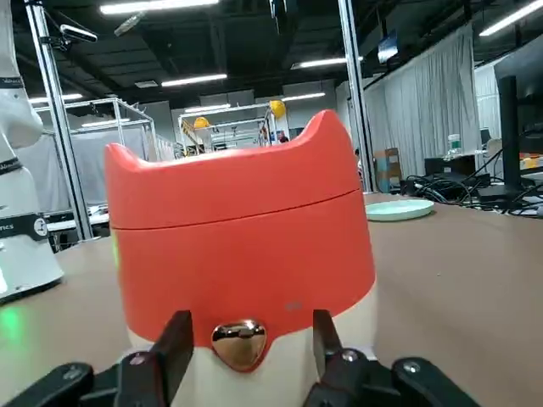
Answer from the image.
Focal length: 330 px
1. Could a parallel gripper set to 5 cm close around the small shiny latch button near (239, 342)? (Y/N)
Y
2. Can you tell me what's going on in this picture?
A black two-fingered gripper is positioned close to a red and cream container on a brown table, in a workshop-like room with metal frames and bright ceiling lights.
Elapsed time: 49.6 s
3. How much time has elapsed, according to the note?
49.6 s
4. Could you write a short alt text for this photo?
A red and cream container with a shiny metallic button sits on a table in front of a black robot gripper.
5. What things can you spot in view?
Red and cream container, black gripper fingers, pale green plate, white robot arm, monitor, cables, cardboard box, curtains, yellow helmets, ceiling lights
